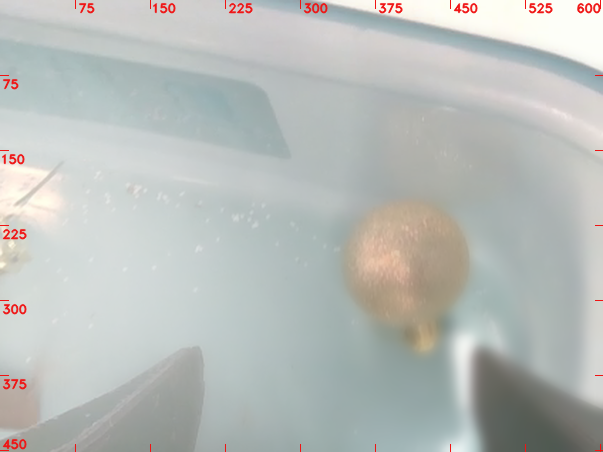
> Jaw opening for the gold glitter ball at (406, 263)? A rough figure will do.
4 centimeters
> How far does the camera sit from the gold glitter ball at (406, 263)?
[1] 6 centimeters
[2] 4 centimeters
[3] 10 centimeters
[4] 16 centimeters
[4] 16 centimeters
